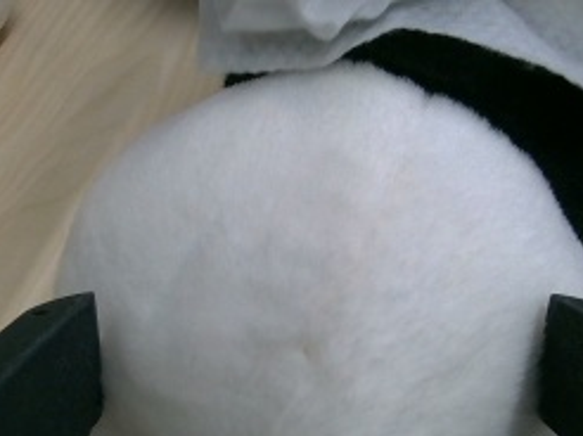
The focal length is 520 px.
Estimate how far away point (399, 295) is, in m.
0.081
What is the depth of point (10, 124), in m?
0.246
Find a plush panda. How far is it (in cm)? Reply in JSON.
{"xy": [332, 235], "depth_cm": 8.3}
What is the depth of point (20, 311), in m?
0.197
